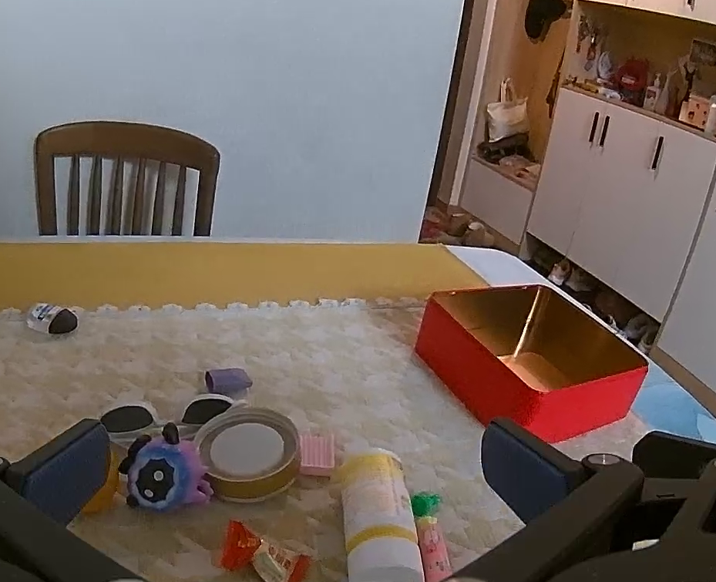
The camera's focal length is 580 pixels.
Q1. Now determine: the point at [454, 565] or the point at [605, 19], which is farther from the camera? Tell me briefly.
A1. The point at [605, 19], it's more distant.

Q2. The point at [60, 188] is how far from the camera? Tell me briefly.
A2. 4.1 feet.

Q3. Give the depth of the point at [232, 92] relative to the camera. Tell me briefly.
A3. About 4.3 feet.

